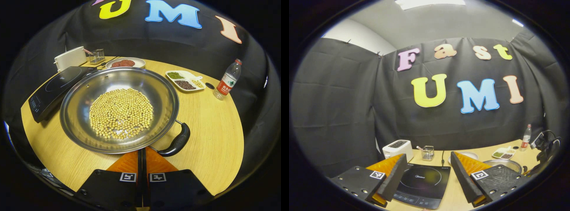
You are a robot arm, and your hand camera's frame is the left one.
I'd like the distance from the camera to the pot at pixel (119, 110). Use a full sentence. The estimated depth of the pot at pixel (119, 110) from the camera is 231 millimetres.
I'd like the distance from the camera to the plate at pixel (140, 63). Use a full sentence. The estimated depth of the plate at pixel (140, 63) from the camera is 482 millimetres.
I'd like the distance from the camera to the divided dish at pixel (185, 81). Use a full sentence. The estimated depth of the divided dish at pixel (185, 81) from the camera is 356 millimetres.
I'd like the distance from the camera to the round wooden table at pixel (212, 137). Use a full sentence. The estimated depth of the round wooden table at pixel (212, 137) from the camera is 184 millimetres.
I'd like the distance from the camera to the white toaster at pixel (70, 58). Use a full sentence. The estimated depth of the white toaster at pixel (70, 58) from the camera is 406 millimetres.
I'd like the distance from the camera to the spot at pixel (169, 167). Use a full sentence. The estimated depth of the spot at pixel (169, 167) from the camera is 81 millimetres.
